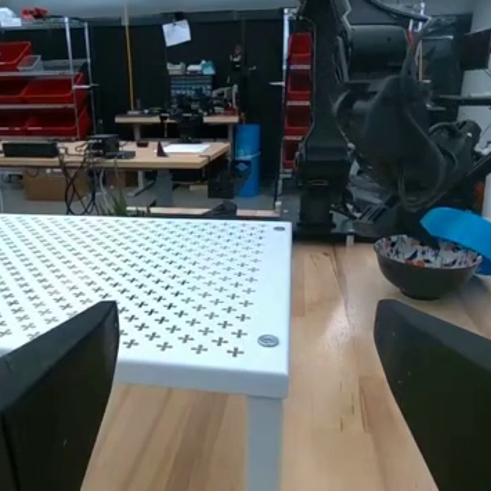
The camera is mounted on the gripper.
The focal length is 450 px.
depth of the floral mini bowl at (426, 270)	19.5 inches
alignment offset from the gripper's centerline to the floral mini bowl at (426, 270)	8.9 inches to the right; 5.4 inches down
